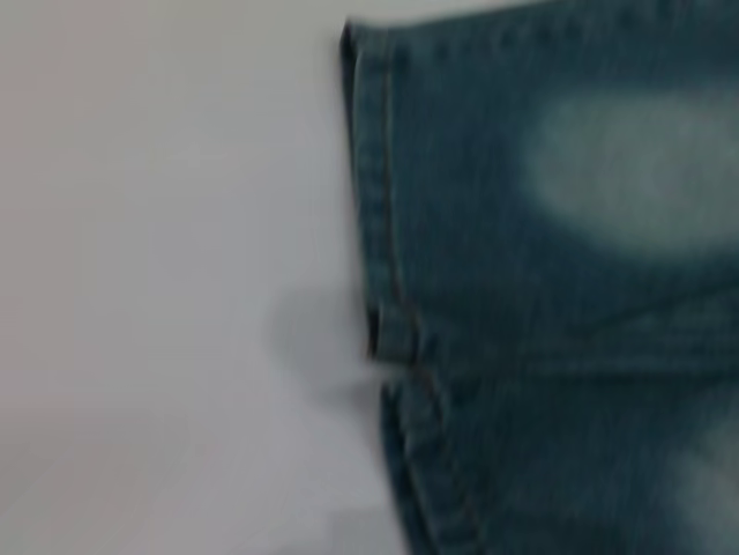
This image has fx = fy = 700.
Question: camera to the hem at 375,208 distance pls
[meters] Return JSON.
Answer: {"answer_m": 0.327}

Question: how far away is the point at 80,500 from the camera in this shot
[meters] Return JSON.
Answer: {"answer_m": 0.276}

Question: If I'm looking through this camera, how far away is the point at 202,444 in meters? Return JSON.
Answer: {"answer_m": 0.283}

